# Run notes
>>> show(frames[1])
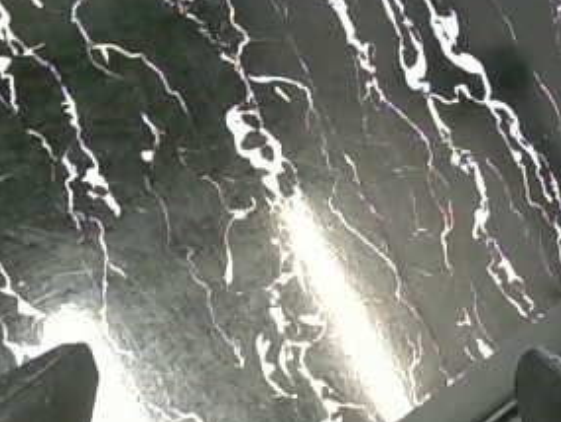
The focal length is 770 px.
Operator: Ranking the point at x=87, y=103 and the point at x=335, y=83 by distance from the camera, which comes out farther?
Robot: point at x=335, y=83
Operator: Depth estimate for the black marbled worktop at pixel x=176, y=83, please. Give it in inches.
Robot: 16.7
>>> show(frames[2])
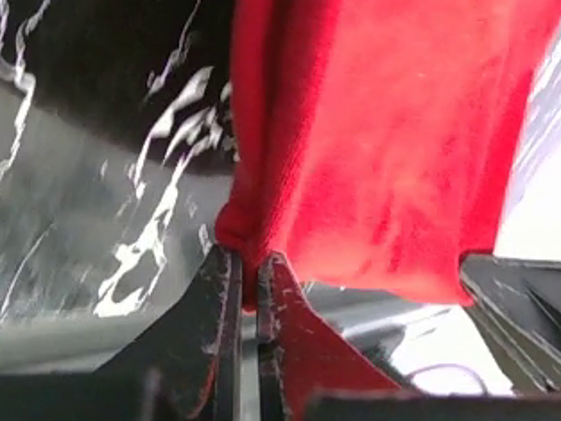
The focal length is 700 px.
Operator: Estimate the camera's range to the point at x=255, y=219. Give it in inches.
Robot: 5.9
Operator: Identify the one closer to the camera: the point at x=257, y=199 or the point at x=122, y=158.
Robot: point at x=257, y=199
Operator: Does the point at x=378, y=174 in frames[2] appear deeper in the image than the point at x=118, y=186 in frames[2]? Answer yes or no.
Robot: Yes.
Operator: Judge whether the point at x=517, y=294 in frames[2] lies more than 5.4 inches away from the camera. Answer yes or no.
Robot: Yes.
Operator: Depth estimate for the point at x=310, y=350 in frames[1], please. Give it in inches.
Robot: 16.8
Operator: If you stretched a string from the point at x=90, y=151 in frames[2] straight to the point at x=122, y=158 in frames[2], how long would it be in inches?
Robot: 0.5
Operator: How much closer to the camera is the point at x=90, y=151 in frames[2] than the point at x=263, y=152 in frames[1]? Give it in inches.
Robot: 10.5
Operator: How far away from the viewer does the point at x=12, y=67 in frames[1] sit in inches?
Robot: 15.3
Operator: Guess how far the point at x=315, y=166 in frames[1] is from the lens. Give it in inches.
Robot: 17.8
